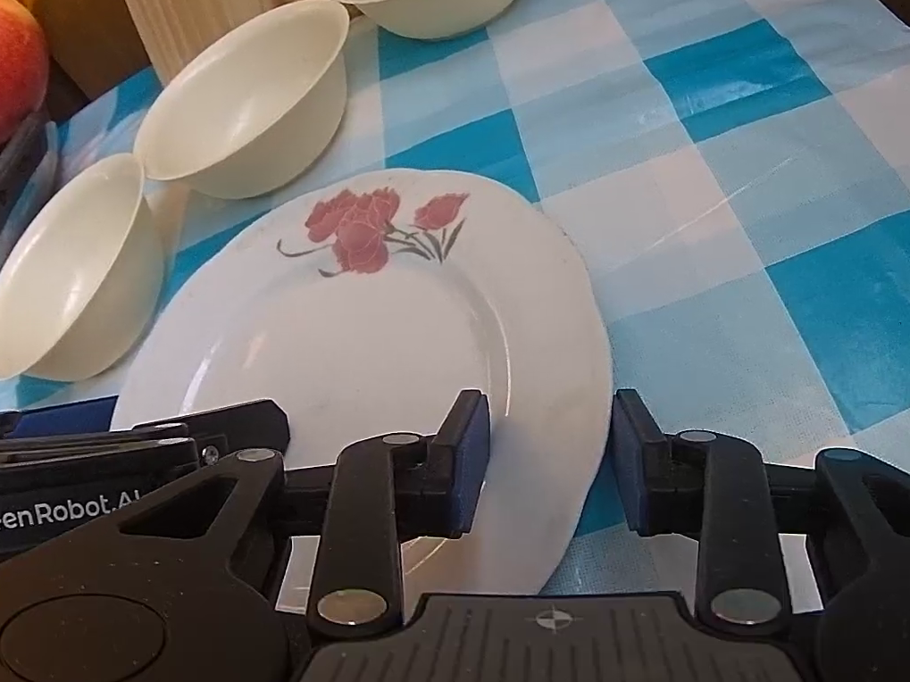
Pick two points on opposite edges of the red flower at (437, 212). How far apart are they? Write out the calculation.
Actual size ≈ 2.0 cm
Edge pixels: (416, 226), (467, 195)
Apparent size = √((467 − 416)² + (226 − 195)²) = 60 px
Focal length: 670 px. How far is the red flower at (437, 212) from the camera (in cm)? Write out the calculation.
Depth = focal length × actual size / apparent size = 670 × 2.0 / 60 = 22.3 cm
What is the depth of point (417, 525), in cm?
9.4
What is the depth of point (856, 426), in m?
0.151
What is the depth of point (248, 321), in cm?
19.7
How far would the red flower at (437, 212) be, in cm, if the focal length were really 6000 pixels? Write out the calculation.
Depth = focal length × actual size / apparent size = 6000 × 2.0 / 60 = 200.0 cm
